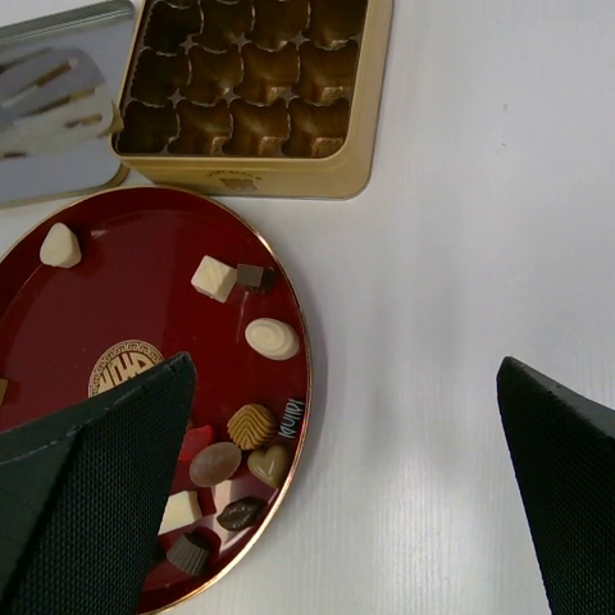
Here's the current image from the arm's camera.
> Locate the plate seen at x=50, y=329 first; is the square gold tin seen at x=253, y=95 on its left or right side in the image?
right
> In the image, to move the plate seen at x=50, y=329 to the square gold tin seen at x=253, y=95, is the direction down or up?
up
